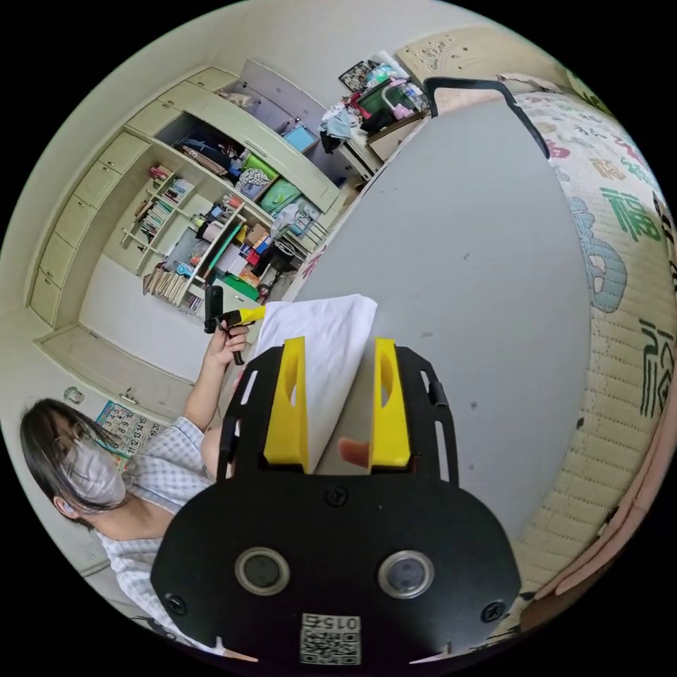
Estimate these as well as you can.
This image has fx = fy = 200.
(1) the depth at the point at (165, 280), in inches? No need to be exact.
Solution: about 56 in
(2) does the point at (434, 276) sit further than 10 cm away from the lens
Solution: yes
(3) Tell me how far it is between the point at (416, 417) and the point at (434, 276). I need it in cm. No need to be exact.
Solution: about 18 cm
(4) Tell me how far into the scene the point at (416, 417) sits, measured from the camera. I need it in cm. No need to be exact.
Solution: about 7 cm
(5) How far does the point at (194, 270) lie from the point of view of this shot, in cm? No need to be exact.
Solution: about 155 cm
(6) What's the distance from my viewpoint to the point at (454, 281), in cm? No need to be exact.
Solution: about 17 cm
